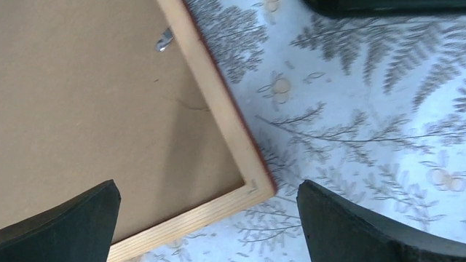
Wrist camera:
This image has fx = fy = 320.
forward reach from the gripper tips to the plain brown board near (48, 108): 10.5 cm.
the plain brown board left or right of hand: Left.
